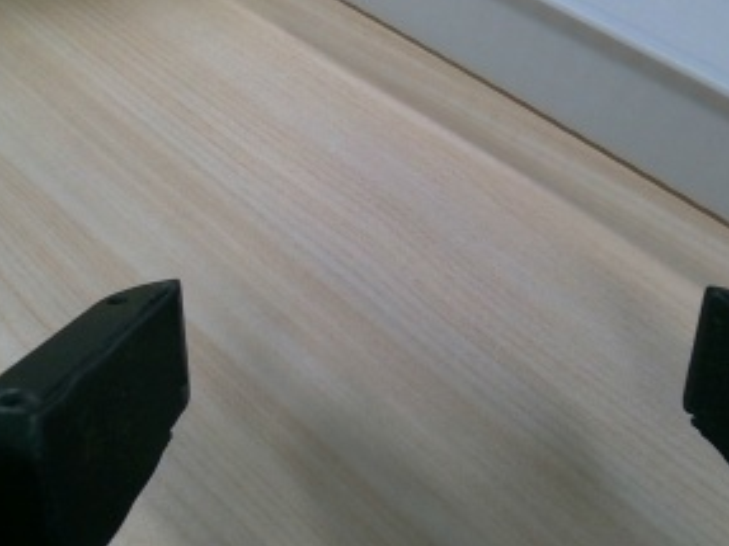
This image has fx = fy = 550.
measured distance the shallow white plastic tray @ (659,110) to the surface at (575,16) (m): 0.029
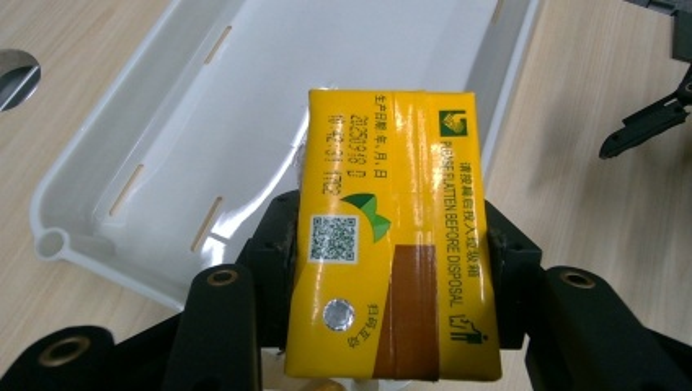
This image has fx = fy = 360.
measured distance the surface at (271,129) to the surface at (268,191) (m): 0.042
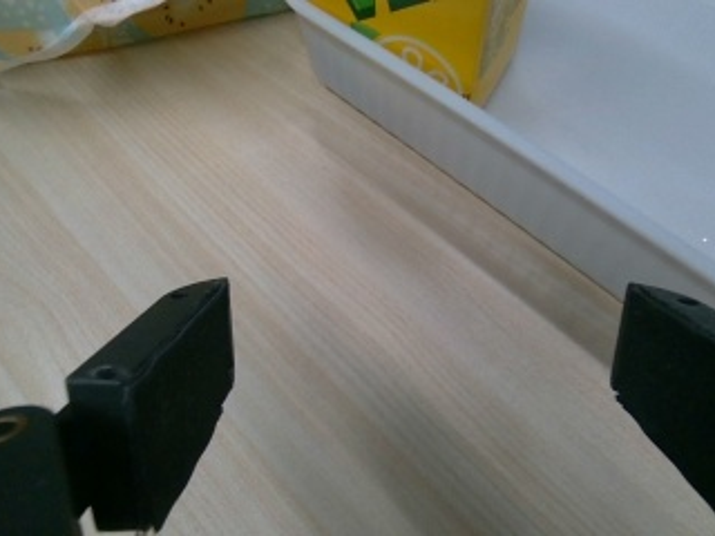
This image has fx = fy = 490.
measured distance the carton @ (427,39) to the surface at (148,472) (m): 0.129
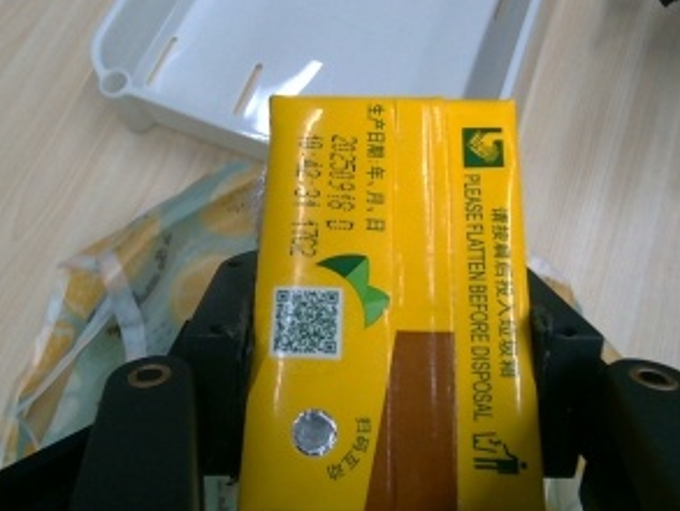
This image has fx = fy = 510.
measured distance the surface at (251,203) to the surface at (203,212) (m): 0.019
